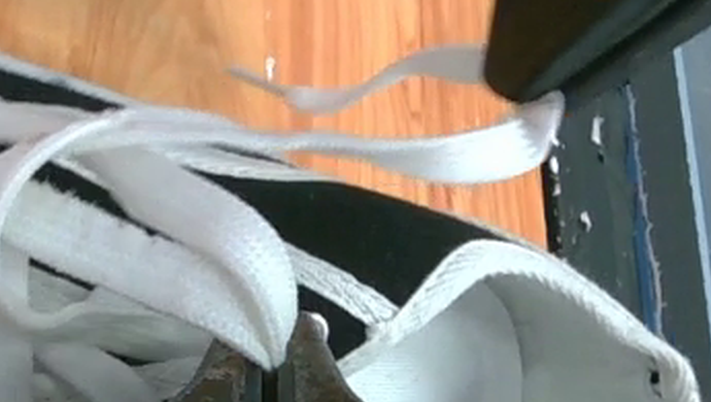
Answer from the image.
Input: checking depth order, the surface at (543,378) or the surface at (400,219) nearer the camera?
Output: The surface at (400,219), I think.
Input: If you measured from the camera, would the surface at (439,13) or the surface at (644,54) be closer?
Output: That's the surface at (644,54).
Input: What distance is there between the surface at (543,378) and the surface at (400,219)?
Output: Looks like 62 millimeters.
